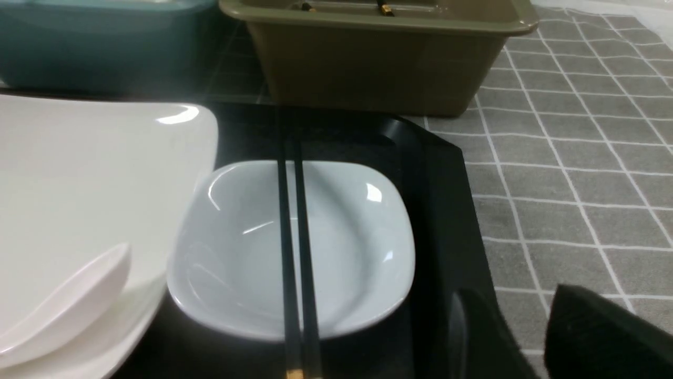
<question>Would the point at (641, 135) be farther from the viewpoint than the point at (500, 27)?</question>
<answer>yes</answer>
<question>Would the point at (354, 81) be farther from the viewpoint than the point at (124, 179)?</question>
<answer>yes</answer>
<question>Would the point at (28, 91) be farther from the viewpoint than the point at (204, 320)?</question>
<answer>yes</answer>
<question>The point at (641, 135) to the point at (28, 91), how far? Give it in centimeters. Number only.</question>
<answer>52.1</answer>
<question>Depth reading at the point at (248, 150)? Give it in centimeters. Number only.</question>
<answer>35.7</answer>
